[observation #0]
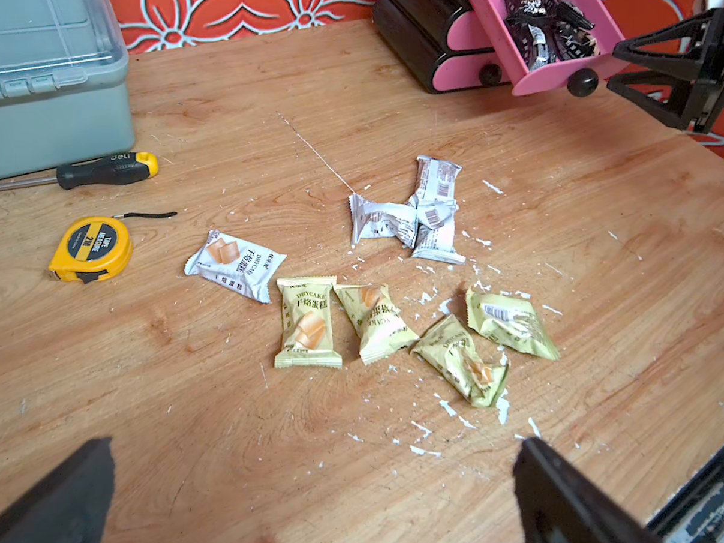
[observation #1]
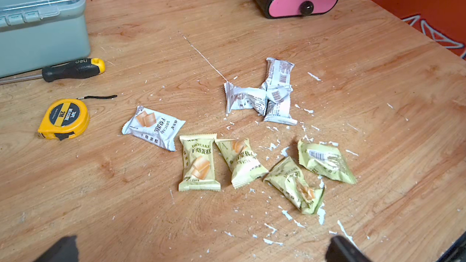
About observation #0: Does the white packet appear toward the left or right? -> left
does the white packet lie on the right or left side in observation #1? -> left
